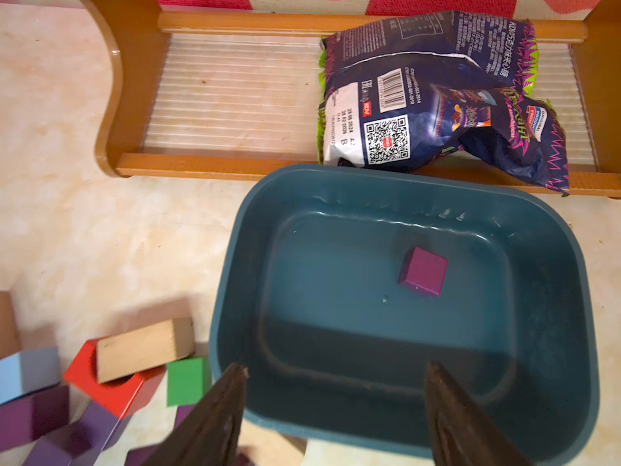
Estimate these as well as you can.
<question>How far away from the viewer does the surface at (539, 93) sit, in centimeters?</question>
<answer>27.3 centimeters.</answer>
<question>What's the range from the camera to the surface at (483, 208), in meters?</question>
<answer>0.205 meters.</answer>
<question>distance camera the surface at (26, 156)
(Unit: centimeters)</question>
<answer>31.1 centimeters.</answer>
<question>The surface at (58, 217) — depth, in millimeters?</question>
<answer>290 millimeters.</answer>
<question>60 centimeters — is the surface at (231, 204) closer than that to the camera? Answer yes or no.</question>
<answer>Yes.</answer>
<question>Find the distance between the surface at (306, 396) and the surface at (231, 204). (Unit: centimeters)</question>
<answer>17.5 centimeters.</answer>
